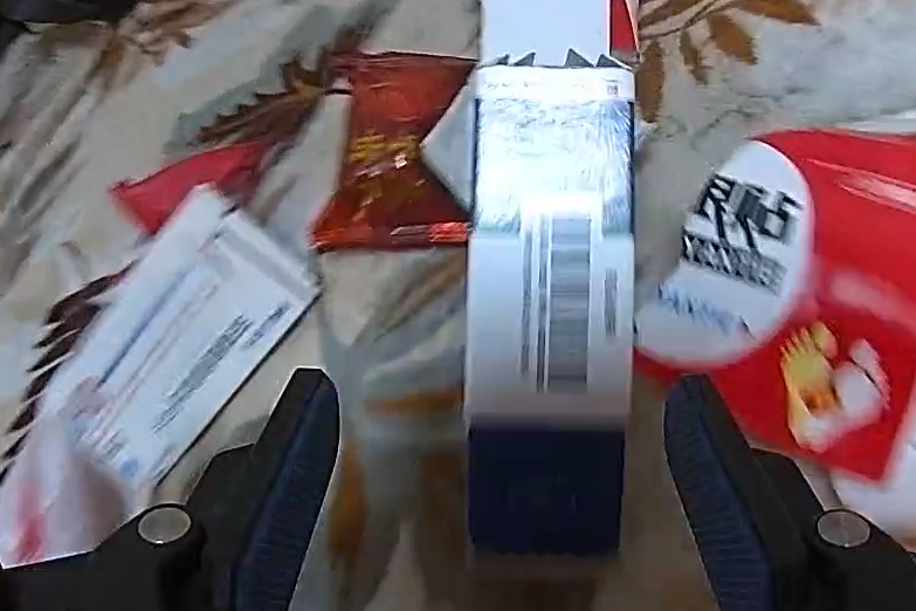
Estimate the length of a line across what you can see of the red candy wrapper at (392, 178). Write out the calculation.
Actual span ≈ 6.3 cm
Endpoints: (390, 248), (397, 53)
Apparent span = √((397 - 390)² + (248 - 53)²) = 195 px
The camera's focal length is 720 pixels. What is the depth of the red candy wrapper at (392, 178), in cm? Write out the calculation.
Depth = focal length · actual span / apparent span = 720 · 6.3 / 195 = 23.3 cm
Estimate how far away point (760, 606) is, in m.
0.07
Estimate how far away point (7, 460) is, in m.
0.28
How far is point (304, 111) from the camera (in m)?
0.31
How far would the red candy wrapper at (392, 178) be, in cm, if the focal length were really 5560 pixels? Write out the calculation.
Depth = focal length · actual span / apparent span = 5560 · 6.3 / 195 = 179.6 cm
